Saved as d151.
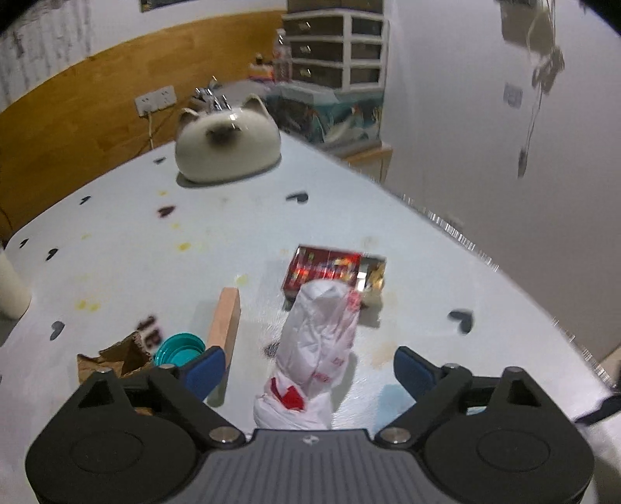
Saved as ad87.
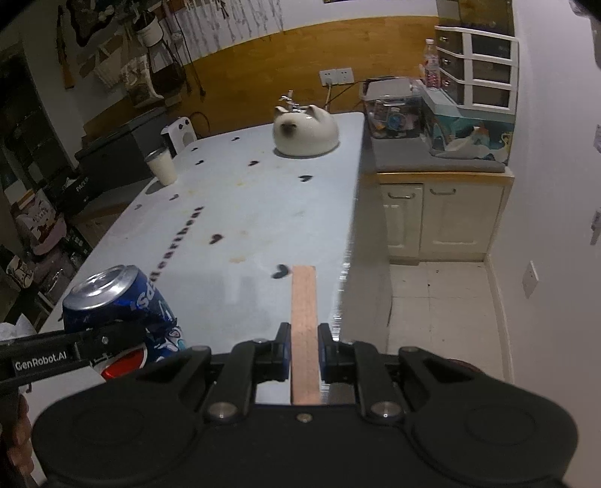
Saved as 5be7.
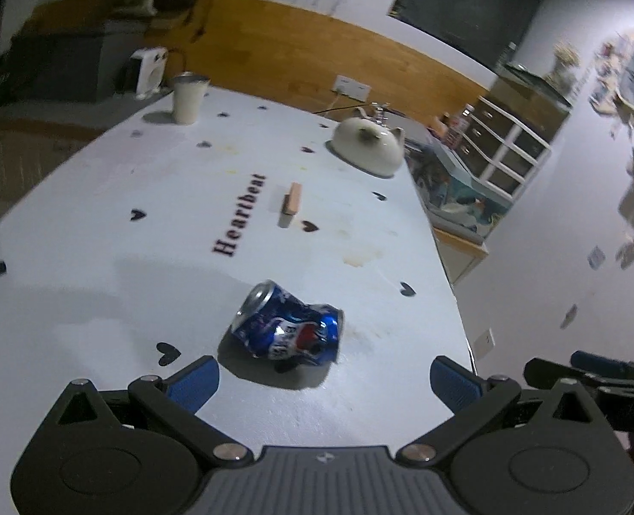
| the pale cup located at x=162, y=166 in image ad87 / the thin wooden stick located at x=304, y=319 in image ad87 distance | 30 inches |
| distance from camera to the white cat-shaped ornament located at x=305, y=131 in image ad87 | 23 inches |
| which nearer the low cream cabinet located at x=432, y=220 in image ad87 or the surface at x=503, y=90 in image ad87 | The surface at x=503, y=90 in image ad87 |
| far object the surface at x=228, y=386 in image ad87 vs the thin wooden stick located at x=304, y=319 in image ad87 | The thin wooden stick located at x=304, y=319 in image ad87 |
